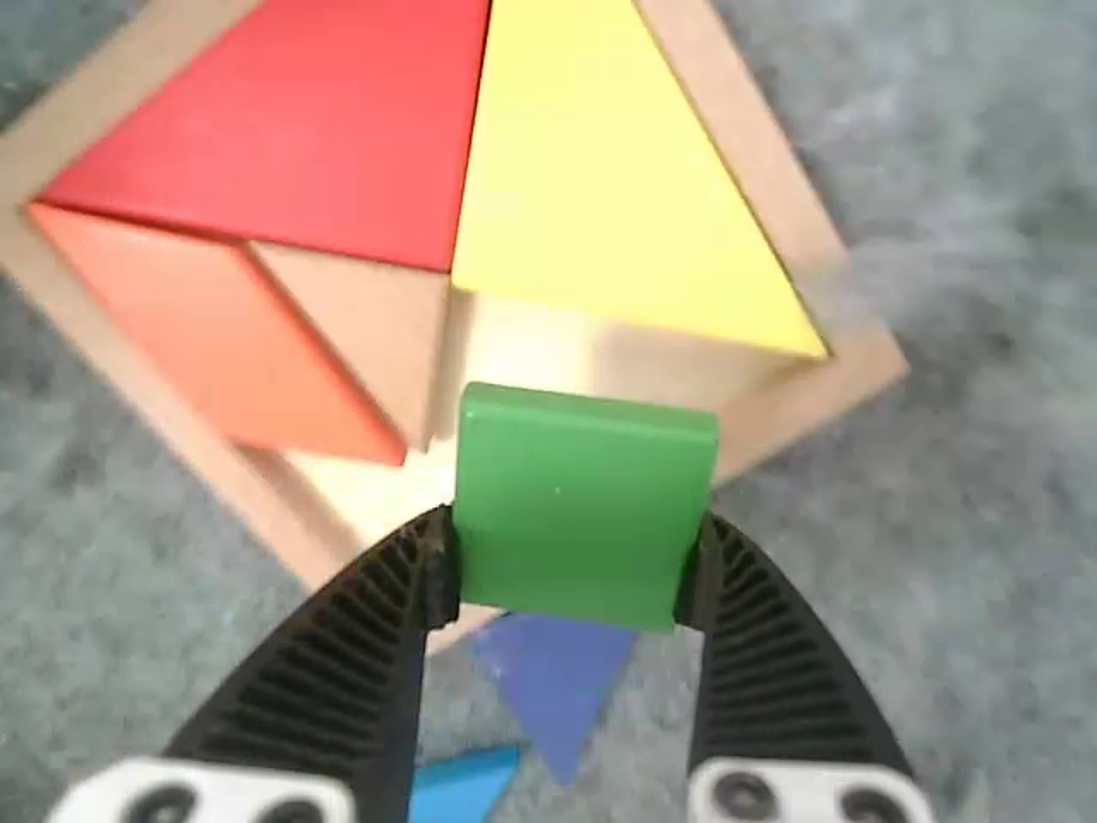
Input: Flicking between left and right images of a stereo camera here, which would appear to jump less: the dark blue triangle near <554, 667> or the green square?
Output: the dark blue triangle
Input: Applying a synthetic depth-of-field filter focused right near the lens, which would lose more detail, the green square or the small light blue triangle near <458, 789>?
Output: the small light blue triangle
